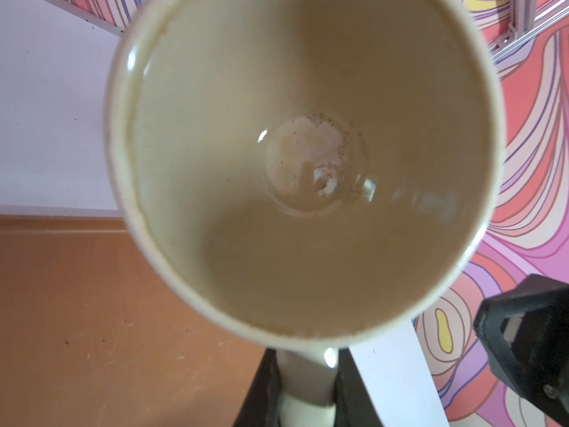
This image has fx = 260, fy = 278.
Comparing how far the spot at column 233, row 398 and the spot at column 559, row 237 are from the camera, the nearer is the spot at column 233, row 398.
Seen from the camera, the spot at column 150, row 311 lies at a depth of 23.9 cm.
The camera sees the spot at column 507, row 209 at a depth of 53.4 cm.
